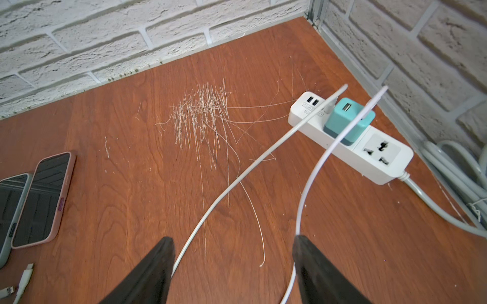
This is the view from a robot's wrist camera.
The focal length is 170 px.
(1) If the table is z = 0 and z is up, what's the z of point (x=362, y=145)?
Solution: Relative to the table, the height of point (x=362, y=145) is 27 mm.
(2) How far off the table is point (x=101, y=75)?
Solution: Point (x=101, y=75) is 21 mm above the table.
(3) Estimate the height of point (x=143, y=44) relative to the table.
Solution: Measured up from the table, point (x=143, y=44) is at 50 mm.
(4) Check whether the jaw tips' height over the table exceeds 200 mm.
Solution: No.
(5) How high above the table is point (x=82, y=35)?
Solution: Measured up from the table, point (x=82, y=35) is at 103 mm.
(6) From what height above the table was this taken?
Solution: The camera is 255 mm above the table.
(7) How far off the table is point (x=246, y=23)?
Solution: Measured up from the table, point (x=246, y=23) is at 17 mm.
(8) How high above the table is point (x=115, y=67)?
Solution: Measured up from the table, point (x=115, y=67) is at 27 mm.
